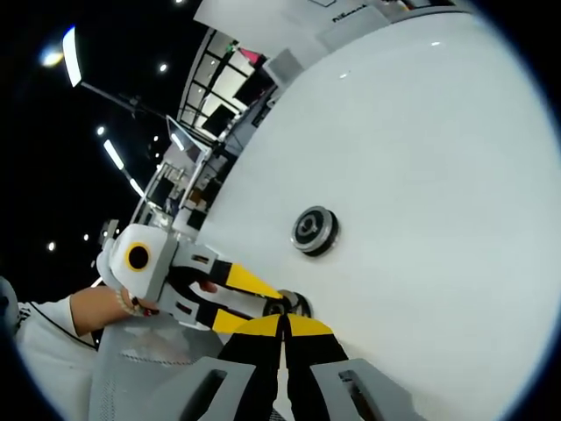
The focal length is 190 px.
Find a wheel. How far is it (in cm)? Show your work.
Position in the image: (315, 230)
Opposite edges: (302, 253), (326, 209)
Apparent span = √((326 - 302)² + (253 - 209)²) = 50 px
Real span ≈ 4.1 cm
Distance = focal length × real span / apparent span = 190 × 4.1 / 50 = 15.6 cm
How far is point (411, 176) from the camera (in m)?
0.116
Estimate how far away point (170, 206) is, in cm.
343.9
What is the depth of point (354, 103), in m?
0.231
